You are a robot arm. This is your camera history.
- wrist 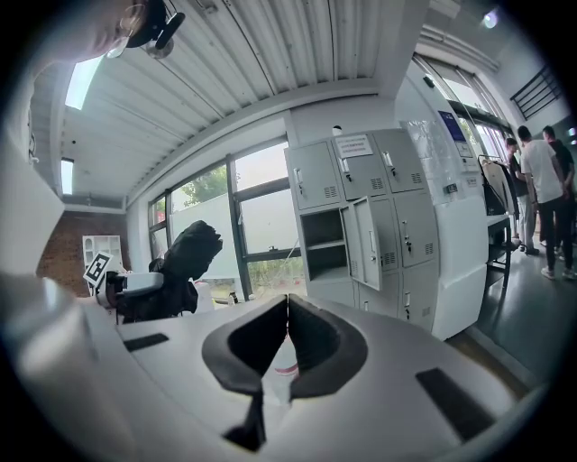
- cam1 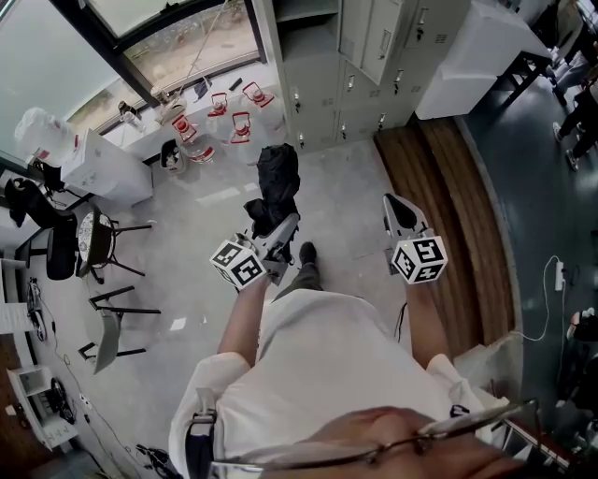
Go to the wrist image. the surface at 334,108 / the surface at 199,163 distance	2.0 m
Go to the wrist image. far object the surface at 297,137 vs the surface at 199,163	the surface at 199,163
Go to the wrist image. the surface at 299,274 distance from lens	1.6 m
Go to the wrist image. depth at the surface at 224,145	1.5 m
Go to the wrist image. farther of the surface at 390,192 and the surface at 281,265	the surface at 281,265
